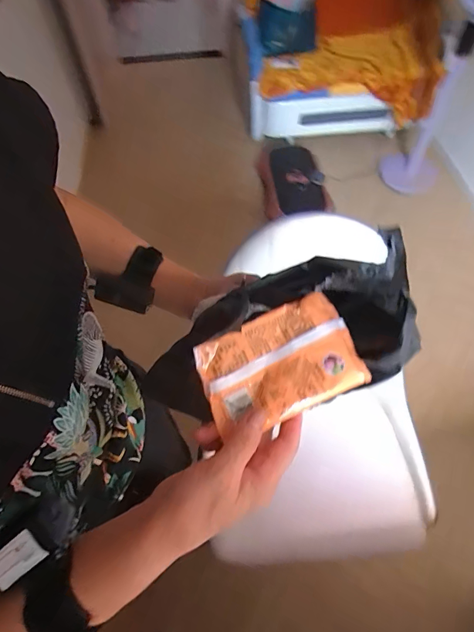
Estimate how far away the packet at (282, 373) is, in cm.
32.1
